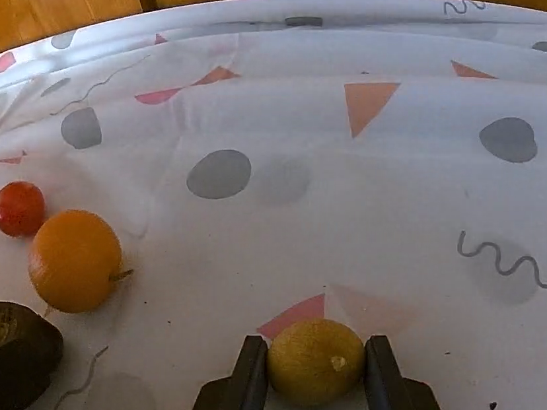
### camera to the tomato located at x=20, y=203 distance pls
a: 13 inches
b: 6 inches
b

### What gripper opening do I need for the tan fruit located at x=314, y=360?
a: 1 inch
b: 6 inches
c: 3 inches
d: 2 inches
a

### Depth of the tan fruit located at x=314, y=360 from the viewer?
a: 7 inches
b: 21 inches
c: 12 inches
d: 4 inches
d

